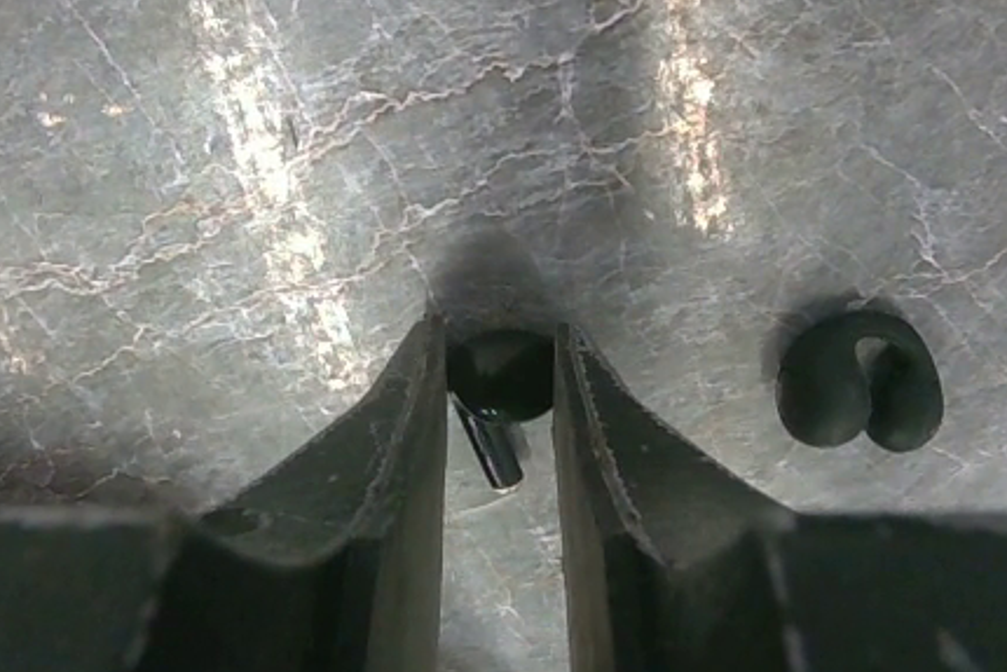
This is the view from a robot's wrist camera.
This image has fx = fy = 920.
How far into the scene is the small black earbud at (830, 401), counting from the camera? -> Looks like 139 millimeters.
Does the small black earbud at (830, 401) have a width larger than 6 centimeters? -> No
